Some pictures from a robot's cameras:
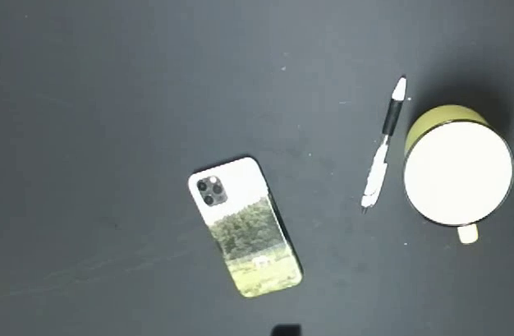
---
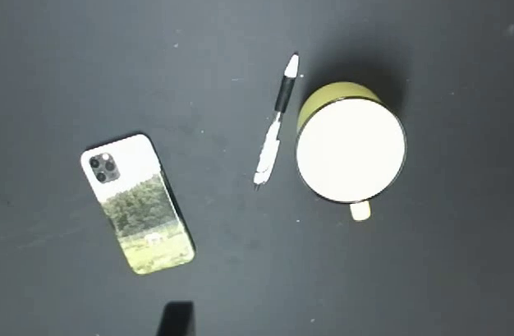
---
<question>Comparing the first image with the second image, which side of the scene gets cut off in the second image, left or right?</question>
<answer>left</answer>
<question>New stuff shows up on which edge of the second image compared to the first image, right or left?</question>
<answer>right</answer>
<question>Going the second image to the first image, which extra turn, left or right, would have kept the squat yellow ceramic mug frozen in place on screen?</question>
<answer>right</answer>
